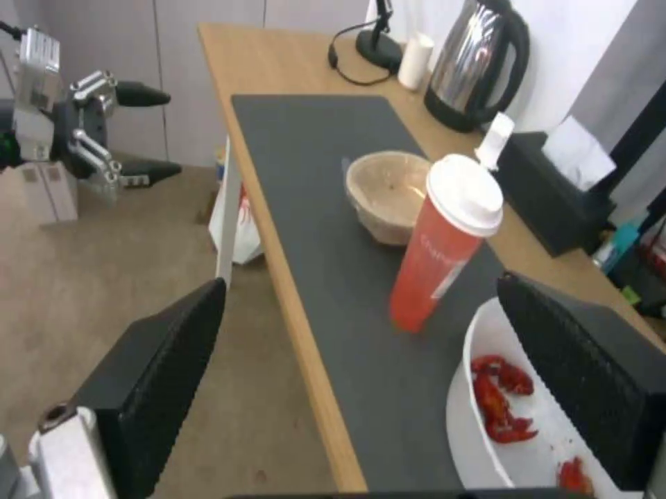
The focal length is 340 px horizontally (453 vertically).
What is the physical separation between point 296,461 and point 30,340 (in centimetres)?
92.7

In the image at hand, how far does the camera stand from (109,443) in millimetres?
72

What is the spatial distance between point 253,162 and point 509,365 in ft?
1.575

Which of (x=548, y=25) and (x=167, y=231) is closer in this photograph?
(x=548, y=25)

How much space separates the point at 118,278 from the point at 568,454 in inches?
56.55

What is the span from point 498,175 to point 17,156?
828 mm

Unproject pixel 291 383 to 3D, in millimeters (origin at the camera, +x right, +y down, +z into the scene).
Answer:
(-157, 379, 1259)

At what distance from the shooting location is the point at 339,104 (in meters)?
0.798

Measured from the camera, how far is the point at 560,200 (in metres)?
0.669

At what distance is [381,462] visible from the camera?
384 mm

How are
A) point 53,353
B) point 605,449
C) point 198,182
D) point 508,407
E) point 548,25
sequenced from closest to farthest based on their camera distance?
1. point 605,449
2. point 508,407
3. point 548,25
4. point 53,353
5. point 198,182

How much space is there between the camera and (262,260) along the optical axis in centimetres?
150.7

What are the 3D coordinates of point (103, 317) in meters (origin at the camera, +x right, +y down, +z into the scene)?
(-0.828, 0.187, 1.203)

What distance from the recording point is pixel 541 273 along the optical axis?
0.657 m

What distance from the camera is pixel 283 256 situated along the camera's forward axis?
509 mm

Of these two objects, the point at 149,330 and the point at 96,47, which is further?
the point at 96,47

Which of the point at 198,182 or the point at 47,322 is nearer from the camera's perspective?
the point at 47,322

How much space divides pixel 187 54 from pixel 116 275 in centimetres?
74.0

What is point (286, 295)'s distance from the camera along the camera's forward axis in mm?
477

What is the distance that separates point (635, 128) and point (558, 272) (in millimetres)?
321

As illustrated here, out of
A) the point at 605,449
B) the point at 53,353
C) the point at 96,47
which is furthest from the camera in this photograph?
the point at 96,47

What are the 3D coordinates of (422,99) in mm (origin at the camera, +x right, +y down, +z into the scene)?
(247, -313, 939)

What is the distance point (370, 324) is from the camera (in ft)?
1.580
